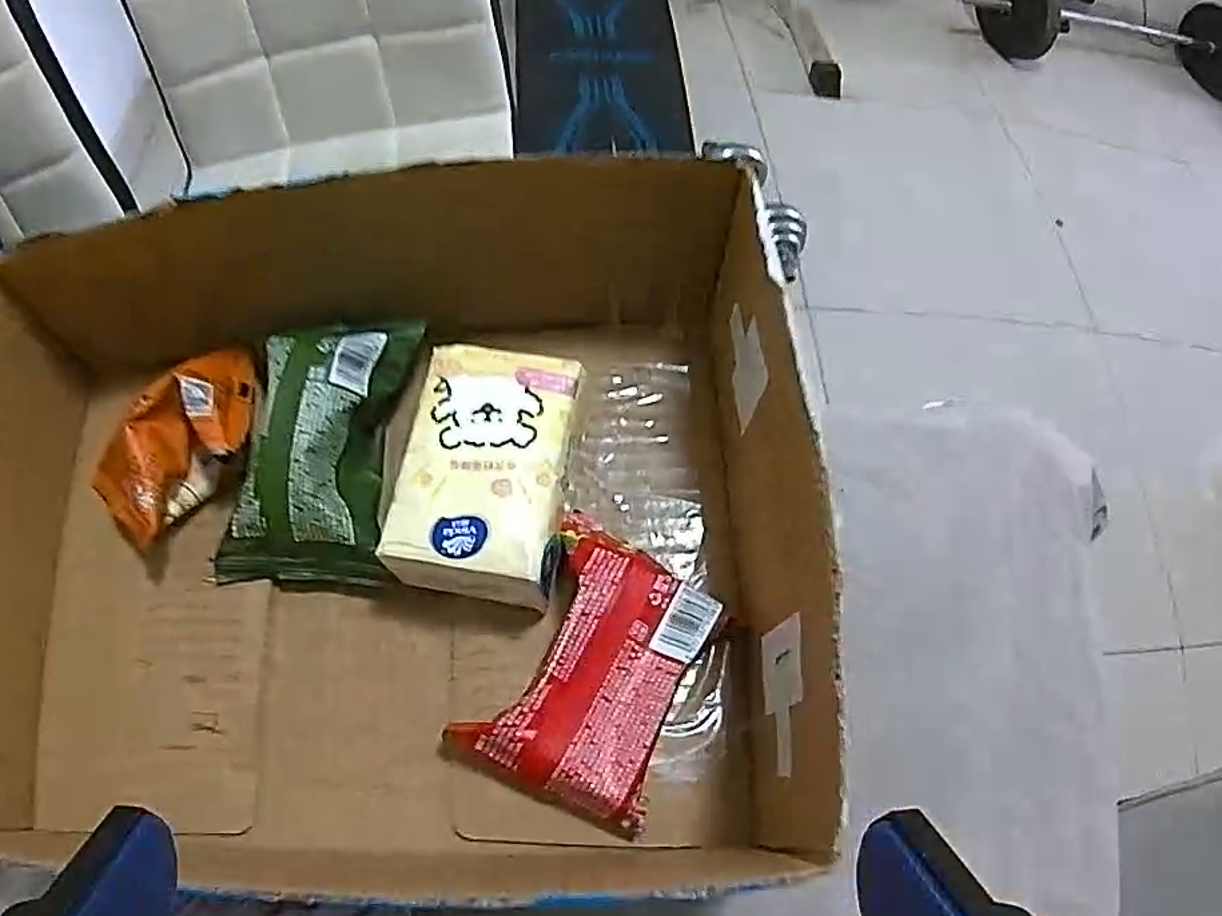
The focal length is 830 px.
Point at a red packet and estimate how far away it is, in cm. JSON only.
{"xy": [574, 743], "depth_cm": 27.1}
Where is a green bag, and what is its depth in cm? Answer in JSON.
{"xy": [315, 472], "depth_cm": 30.6}
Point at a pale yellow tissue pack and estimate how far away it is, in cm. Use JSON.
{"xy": [478, 489], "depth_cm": 28.6}
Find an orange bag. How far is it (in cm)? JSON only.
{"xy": [188, 422], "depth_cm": 32.4}
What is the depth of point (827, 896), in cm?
28.3
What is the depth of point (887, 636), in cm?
31.2
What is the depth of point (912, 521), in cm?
32.6
